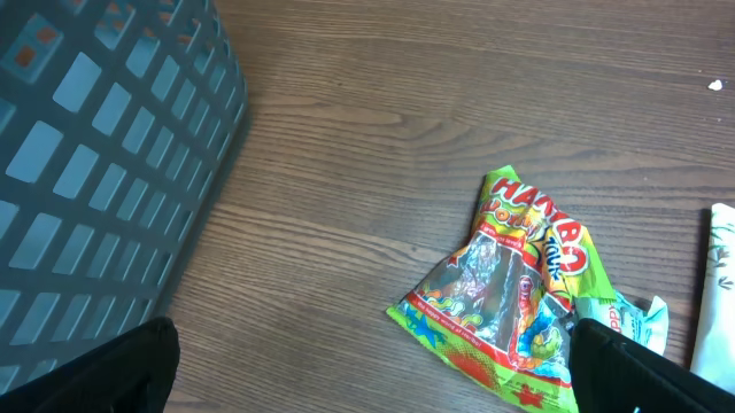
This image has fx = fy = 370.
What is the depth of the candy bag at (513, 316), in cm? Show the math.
Real size ≈ 13.4 cm
Endpoints: (470, 376), (580, 226)
Size in the image = sqrt((580 - 470)^2 + (376 - 226)^2) = 186 px
Depth = focal length * real size / size in the image = 370 * 13.4 / 186 = 26.7 cm
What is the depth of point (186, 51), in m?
0.24
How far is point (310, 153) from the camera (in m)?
0.36
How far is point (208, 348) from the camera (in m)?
0.31
